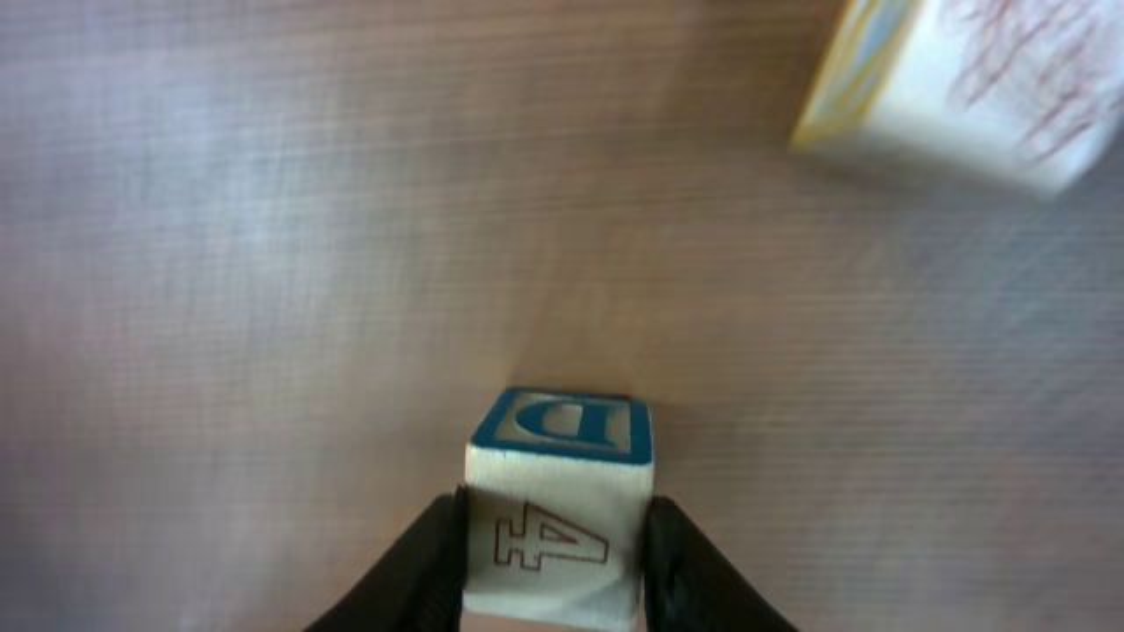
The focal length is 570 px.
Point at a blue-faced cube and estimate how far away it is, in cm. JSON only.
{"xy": [559, 462], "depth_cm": 8.7}
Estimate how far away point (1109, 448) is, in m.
0.114
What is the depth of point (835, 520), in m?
0.120
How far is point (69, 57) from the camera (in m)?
0.110
